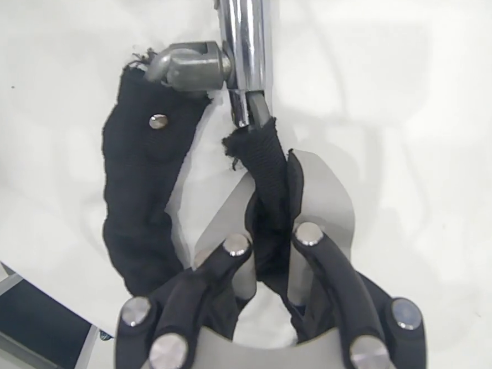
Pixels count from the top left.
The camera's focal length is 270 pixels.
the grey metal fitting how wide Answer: Edge to edge, the grey metal fitting spans 1.6 cm.
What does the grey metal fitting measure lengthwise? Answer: The true length of the grey metal fitting, not its pixel size, is 3.0 cm.
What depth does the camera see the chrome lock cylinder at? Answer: Measured from the camera, the chrome lock cylinder is 8.6 cm away.
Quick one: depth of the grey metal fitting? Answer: Relative to the camera, the grey metal fitting sits at a depth of 8.8 cm.
